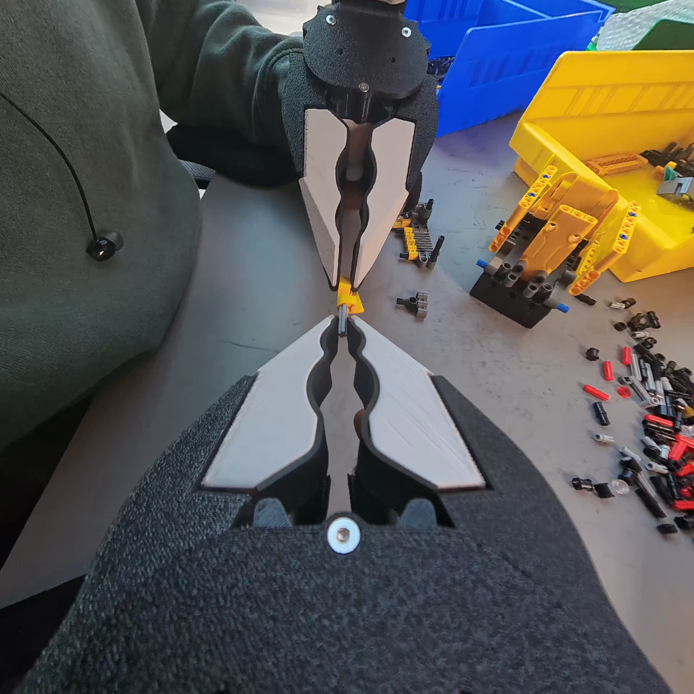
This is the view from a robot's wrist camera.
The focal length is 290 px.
Input: I'd like the distance from the camera to the surface at (467, 58). Report lengths in centimetres. Number only.
Output: 30.3
Input: I'd like the distance from the camera to the surface at (425, 65). Report lengths in centimetres. Number only.
Output: 16.9
Input: I'd like the distance from the camera to the surface at (647, 185). Report lengths in centimetres. Number only.
Output: 35.7
Input: I'd like the distance from the camera to the surface at (625, 79). Report lengths in centimetres. Number only.
Output: 30.7
Input: I'd like the distance from the camera to the surface at (15, 441). Report lengths in centimetres. Number only.
Output: 16.1
Input: I'd like the distance from the camera to the surface at (454, 500). Report lengths in centimetres. Number only.
Output: 6.1
Input: Can you measure the surface at (647, 185) to the surface at (71, 432), in centimetres? Number only.
Output: 61.9
